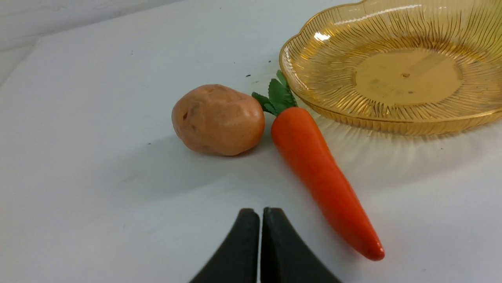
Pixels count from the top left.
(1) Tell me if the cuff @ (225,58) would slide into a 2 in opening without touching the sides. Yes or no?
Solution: not in the image
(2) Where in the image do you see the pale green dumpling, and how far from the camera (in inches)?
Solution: not visible
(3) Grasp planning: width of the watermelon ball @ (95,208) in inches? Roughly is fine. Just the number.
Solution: no watermelon ball in view
(4) Work out how far the carrot @ (322,172) is from the camera's viewpoint. (Unit: inches) Roughly is fine. Just the number.
Solution: 10
